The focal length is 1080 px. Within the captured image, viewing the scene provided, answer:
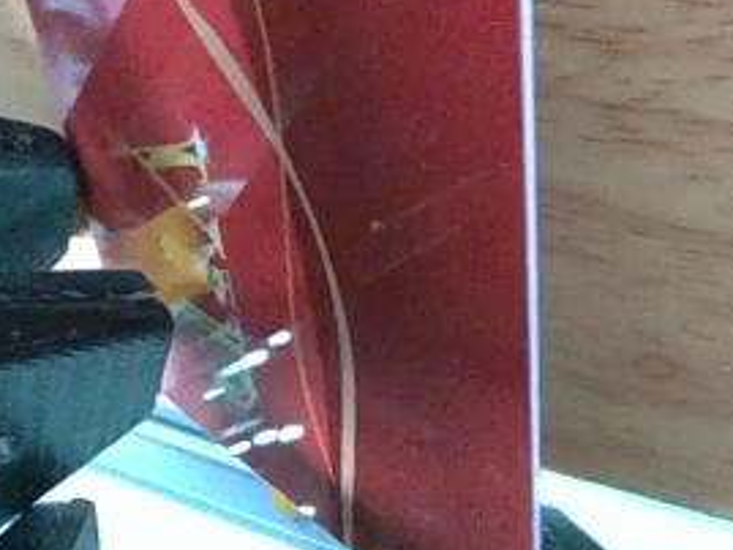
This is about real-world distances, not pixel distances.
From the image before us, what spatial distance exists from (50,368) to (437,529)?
3.1 cm

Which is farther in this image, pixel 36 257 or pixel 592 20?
pixel 36 257

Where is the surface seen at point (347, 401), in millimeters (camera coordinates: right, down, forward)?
(-2, 9, 83)

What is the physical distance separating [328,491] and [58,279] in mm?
29

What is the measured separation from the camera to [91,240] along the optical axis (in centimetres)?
10.3

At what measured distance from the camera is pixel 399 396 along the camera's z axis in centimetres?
7.8

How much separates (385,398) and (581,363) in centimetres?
1.7

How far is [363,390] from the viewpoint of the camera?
0.264 ft

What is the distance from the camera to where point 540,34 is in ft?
0.230

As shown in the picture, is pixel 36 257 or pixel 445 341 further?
pixel 36 257

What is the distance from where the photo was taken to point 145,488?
134mm

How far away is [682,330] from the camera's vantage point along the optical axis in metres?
0.080

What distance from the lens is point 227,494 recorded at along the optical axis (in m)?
0.128

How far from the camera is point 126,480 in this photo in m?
0.135

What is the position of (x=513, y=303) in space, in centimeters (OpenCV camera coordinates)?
(0.9, 0.2, 6.5)

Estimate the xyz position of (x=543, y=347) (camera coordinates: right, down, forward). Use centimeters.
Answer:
(1.4, 0.6, 8.7)

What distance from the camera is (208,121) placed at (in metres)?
0.078

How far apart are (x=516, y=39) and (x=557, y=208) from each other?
2.5 centimetres

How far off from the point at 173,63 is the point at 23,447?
3.1 centimetres
